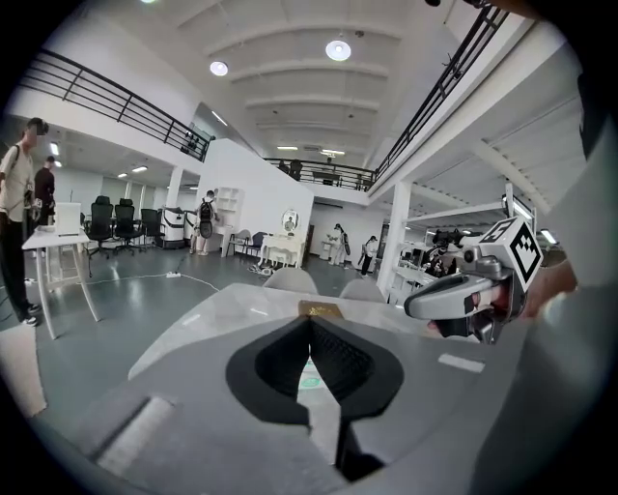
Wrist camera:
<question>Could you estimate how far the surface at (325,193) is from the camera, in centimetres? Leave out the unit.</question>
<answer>484</answer>
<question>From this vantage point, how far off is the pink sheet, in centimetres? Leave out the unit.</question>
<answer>Not in view.</answer>
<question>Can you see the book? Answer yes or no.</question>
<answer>Yes.</answer>
